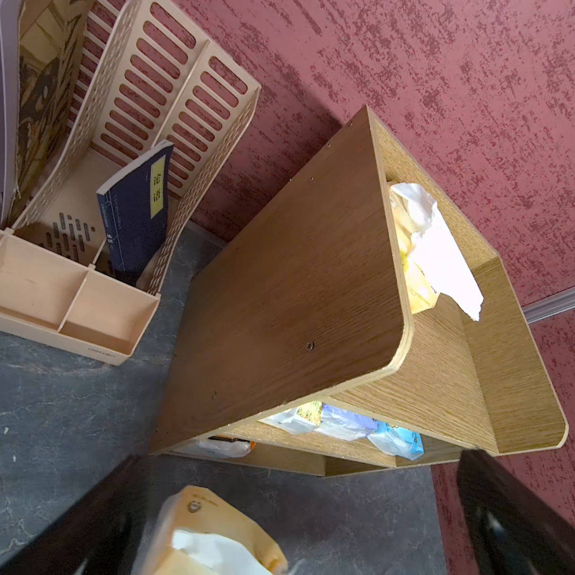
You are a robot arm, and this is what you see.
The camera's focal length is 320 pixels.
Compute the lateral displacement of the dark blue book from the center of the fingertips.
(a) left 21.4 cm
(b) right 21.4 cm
a
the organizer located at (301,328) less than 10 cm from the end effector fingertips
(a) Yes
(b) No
b
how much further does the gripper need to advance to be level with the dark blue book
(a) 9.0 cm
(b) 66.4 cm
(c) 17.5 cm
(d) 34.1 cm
d
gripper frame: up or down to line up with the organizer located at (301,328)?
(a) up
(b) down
b
